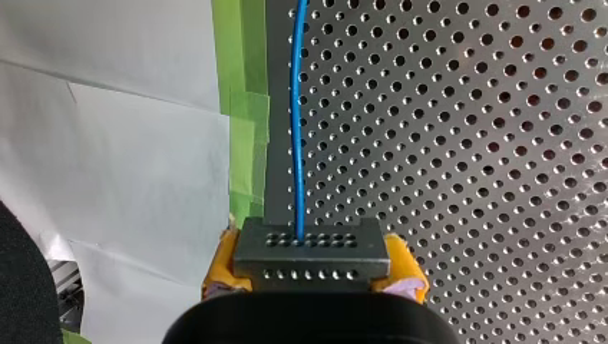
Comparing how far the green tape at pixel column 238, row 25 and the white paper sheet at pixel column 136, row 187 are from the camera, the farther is the white paper sheet.
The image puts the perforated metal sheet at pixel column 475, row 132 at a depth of 343 millimeters.
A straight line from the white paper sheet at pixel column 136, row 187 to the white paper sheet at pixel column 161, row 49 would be 176 millimeters long.
